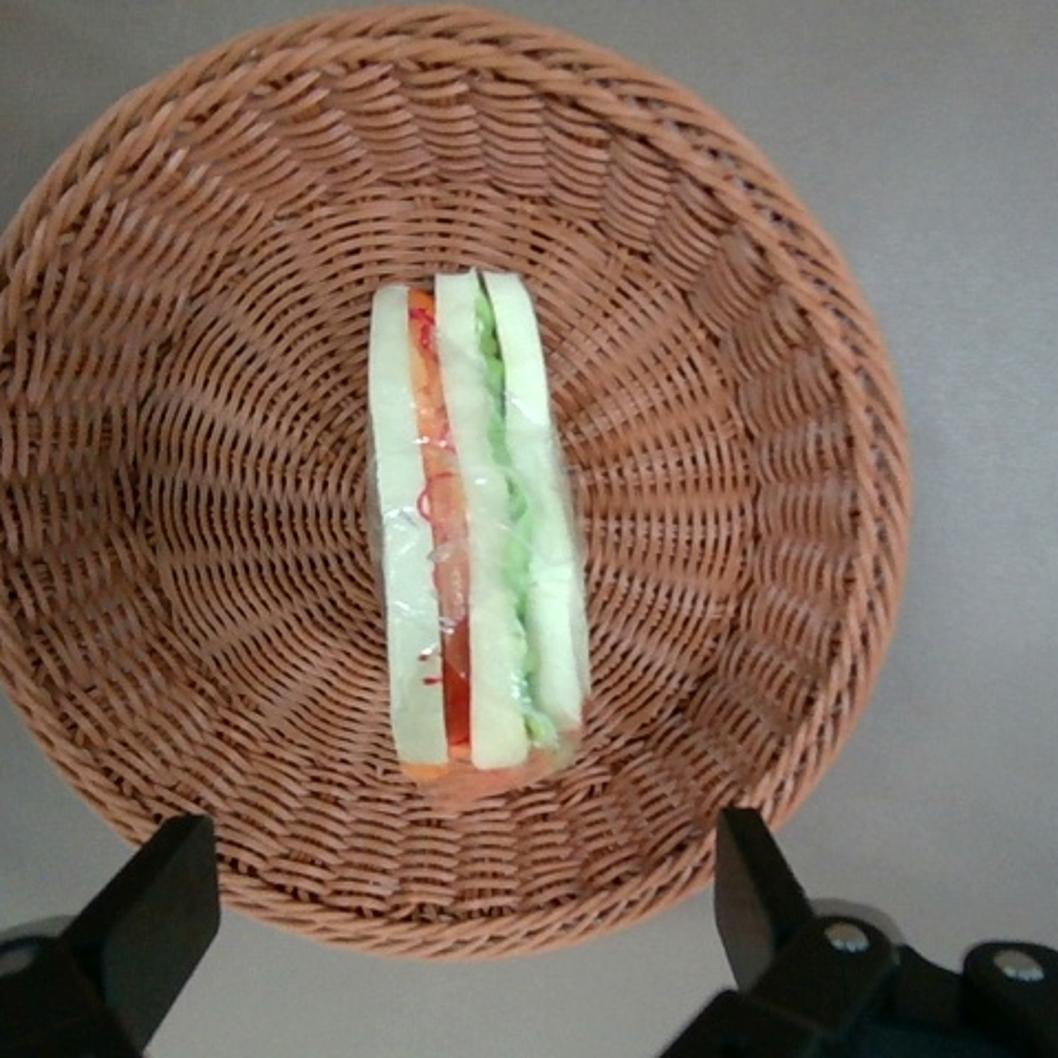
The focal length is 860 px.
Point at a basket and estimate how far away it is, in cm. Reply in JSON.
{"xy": [157, 441], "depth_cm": 29.5}
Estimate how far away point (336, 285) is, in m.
0.279
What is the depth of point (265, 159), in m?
0.254
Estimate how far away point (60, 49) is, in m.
0.278
